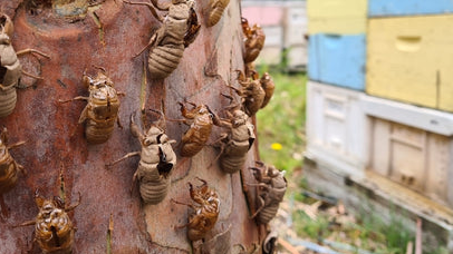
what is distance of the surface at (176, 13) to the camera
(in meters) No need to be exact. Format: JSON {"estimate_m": 0.77}
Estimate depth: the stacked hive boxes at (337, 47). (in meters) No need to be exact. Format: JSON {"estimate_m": 1.71}
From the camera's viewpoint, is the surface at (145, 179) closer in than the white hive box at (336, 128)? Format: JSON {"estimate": true}
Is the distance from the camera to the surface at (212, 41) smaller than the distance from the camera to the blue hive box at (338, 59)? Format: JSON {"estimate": true}
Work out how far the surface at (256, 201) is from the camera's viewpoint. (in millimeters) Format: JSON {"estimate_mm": 846}
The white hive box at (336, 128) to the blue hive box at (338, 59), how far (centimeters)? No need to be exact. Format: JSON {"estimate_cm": 20}
